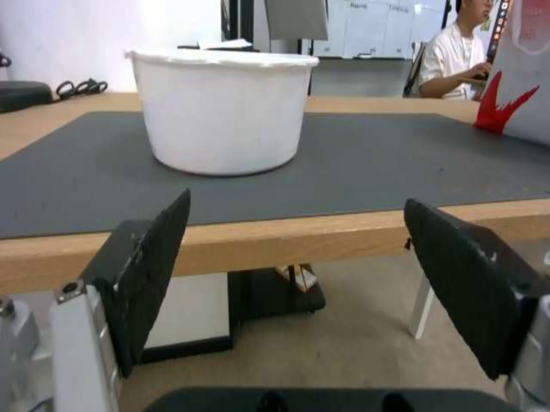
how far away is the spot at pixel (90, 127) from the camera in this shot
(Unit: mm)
449 millimetres.
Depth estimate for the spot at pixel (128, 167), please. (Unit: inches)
Around 13 inches.
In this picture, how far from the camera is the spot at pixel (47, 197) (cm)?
The spot at pixel (47, 197) sits about 26 centimetres away.
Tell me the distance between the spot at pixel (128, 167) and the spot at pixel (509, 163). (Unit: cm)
I'd say 52 centimetres.
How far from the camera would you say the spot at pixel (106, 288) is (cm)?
That's 8 centimetres.
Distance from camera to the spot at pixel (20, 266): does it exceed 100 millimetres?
Yes.
